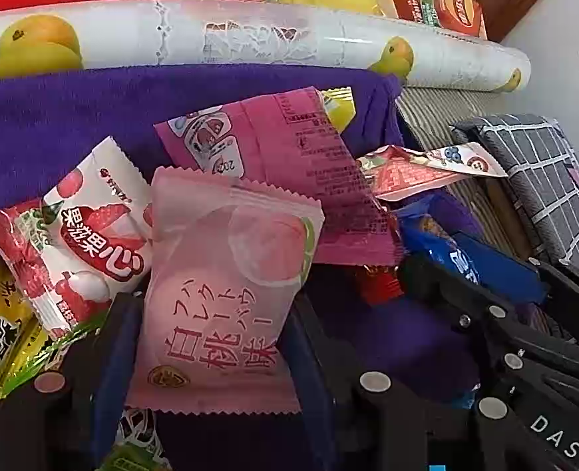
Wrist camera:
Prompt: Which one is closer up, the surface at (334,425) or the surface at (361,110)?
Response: the surface at (334,425)

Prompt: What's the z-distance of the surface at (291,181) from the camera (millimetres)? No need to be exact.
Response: roughly 162 mm

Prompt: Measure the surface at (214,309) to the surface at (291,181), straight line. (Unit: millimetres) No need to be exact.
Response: roughly 74 mm

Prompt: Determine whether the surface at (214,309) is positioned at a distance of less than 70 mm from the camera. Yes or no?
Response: no

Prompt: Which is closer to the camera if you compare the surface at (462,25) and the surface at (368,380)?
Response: the surface at (368,380)

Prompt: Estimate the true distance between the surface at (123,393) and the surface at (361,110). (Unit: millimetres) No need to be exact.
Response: roughly 227 mm

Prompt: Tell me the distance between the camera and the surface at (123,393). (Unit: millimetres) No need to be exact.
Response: roughly 84 mm

